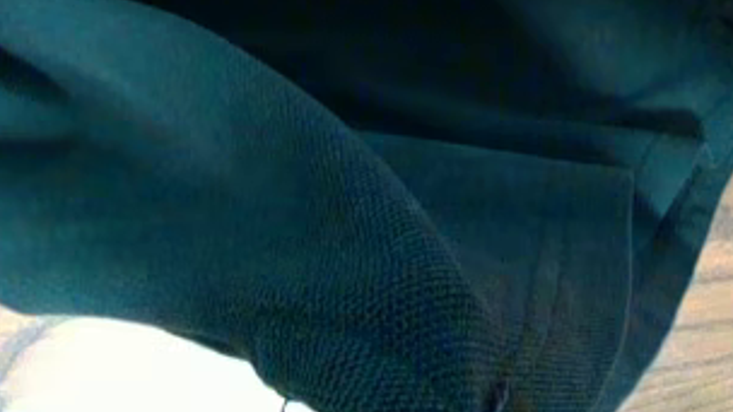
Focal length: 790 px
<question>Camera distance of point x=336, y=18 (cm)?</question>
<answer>33.7 cm</answer>
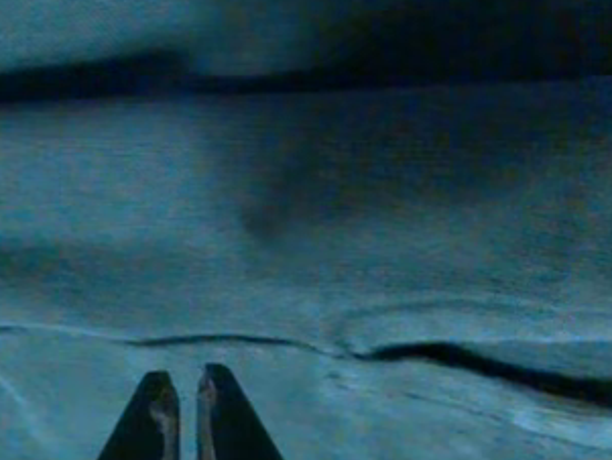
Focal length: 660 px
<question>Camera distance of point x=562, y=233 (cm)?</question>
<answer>10.9 cm</answer>
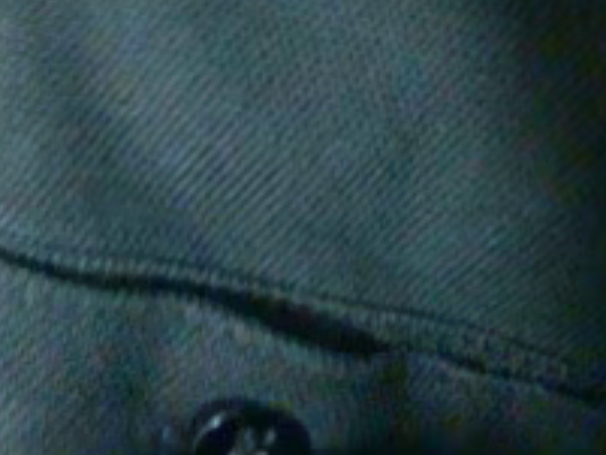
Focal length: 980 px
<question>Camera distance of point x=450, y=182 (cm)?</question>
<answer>8.3 cm</answer>
